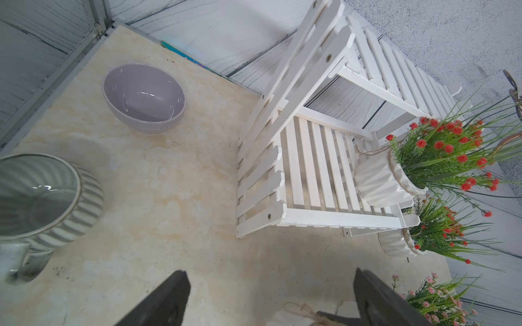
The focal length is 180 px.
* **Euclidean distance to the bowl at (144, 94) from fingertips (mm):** 376
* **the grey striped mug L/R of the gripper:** left
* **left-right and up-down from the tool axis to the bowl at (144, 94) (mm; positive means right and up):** [-225, 55]
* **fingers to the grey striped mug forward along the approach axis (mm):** 137
